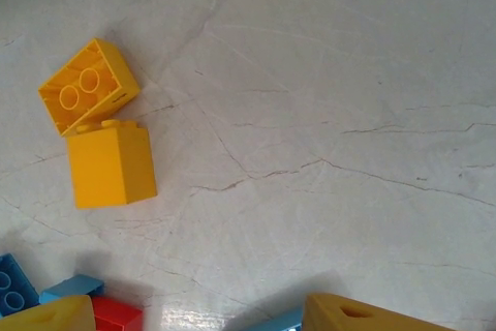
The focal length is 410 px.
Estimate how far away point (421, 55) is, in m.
0.172
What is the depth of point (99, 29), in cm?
23.6
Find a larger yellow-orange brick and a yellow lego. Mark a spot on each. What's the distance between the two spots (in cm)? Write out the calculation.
Larger yellow-orange brick: pixel (111, 162), depth ~ 20.0 cm
Yellow lego: pixel (90, 89), depth ~ 21.6 cm
Gap across the image ~ 4.2 cm
Depth gap = 21.6 - 20.0 = 1.6 cm
Straight-line distance = sqrt(gap across the image**2 + depth gap**2) = sqrt(4.2**2 + 1.6**2) = 4.5 cm
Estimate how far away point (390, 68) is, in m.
0.177
